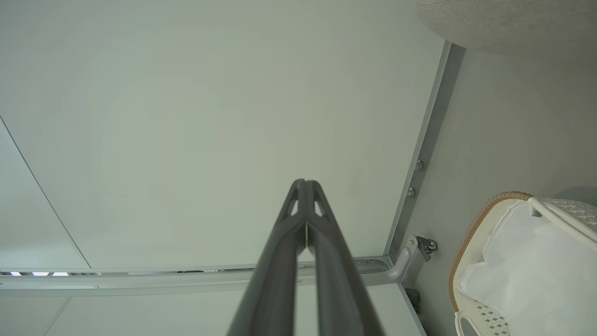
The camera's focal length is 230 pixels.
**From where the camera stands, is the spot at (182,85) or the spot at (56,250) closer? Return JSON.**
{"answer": "spot at (182,85)"}

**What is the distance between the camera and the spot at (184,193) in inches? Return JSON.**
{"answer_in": 27.6}

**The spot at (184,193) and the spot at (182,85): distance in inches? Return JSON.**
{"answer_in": 12.7}

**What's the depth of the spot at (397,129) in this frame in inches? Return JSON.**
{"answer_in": 26.2}

